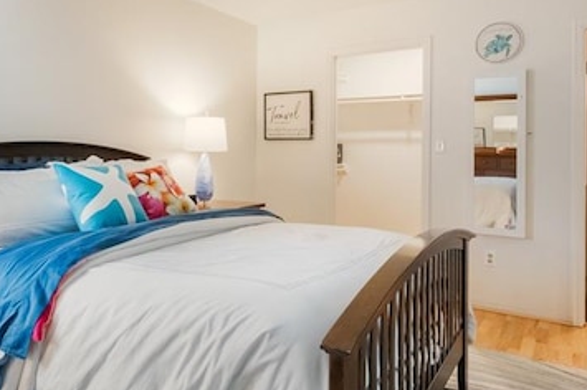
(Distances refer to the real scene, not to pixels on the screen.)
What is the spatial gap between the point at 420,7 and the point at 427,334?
9.64ft

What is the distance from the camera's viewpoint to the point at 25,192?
6.84 ft

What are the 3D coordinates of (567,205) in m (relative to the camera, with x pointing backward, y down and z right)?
(-3.77, 0.05, 1.86)

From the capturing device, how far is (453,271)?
2.47 m

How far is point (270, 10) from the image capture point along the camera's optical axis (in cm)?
428

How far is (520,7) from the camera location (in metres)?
3.76

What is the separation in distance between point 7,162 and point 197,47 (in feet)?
6.63

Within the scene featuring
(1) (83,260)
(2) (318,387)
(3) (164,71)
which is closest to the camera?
(2) (318,387)

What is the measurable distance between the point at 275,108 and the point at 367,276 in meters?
3.20

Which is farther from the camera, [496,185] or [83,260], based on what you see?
[496,185]

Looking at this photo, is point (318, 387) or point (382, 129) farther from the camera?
point (382, 129)

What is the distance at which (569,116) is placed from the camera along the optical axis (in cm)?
370

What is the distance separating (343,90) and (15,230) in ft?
13.1

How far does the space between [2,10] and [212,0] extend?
6.23 ft

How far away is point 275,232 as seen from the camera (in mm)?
2487

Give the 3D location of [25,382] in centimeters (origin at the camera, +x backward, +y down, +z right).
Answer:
(-155, 61, -87)

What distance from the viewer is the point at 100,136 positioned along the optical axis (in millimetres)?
3120

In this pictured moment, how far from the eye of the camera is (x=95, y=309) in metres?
1.50

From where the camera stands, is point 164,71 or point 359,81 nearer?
point 164,71

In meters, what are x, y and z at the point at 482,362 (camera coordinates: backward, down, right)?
(-3.05, 0.91, 1.01)

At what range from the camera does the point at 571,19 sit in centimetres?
363

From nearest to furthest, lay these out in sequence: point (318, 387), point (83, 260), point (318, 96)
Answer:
1. point (318, 387)
2. point (83, 260)
3. point (318, 96)

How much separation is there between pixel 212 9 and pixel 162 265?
10.1ft
